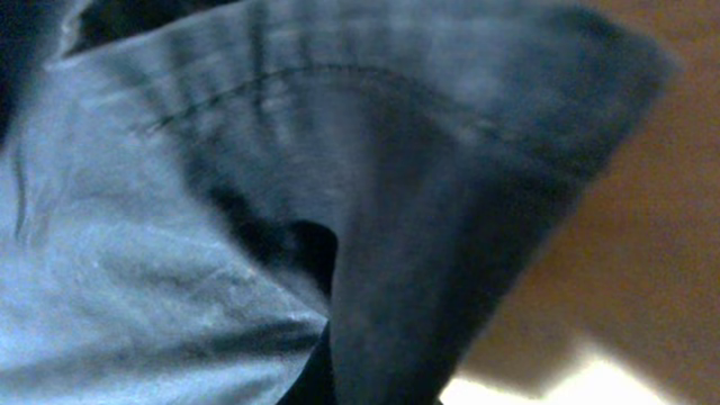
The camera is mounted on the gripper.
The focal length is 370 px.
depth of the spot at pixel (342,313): 9 cm
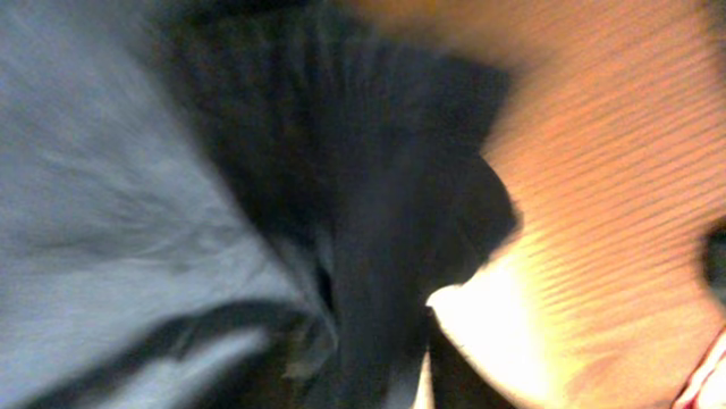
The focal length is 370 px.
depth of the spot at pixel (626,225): 15 cm
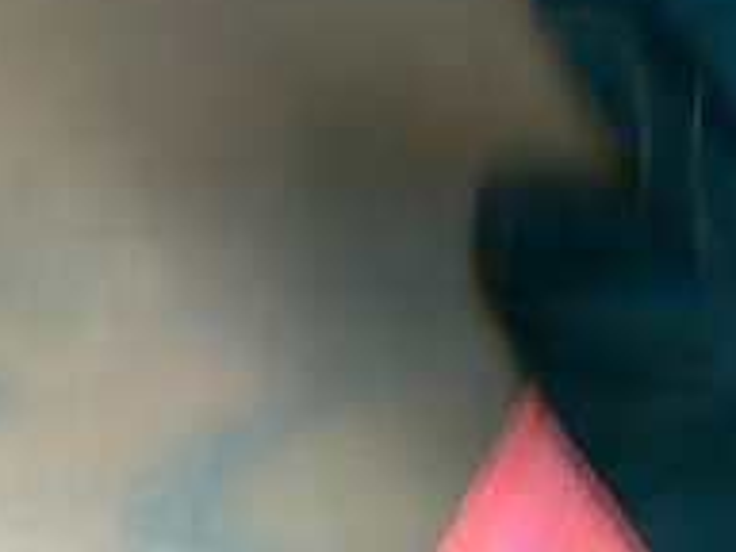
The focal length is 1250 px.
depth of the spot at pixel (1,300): 31 cm
